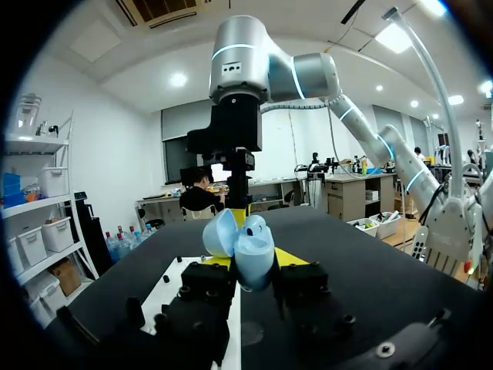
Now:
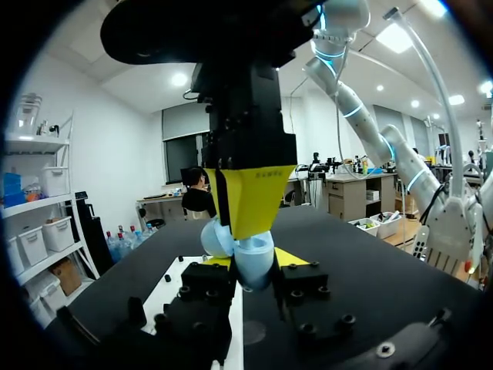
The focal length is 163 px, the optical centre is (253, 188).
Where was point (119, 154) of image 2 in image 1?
[118, 154]
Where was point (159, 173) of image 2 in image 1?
[159, 174]
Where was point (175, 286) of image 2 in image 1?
[174, 286]
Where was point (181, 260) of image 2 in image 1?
[180, 261]
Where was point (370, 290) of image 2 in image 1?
[370, 291]
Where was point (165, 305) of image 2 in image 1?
[163, 306]
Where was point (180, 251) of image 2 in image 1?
[179, 252]
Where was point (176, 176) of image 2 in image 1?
[175, 176]
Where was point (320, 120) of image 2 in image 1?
[320, 120]
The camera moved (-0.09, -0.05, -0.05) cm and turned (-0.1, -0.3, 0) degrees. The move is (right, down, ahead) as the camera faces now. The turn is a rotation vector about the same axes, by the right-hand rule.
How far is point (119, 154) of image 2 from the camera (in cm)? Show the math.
Match in image 1: (118, 154)
Lens distortion: too large to triangulate
Estimated depth ≈ 180.7 cm
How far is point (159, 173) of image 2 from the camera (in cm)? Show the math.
Match in image 1: (159, 174)
Lens distortion: too large to triangulate
Estimated depth ≈ 286.9 cm
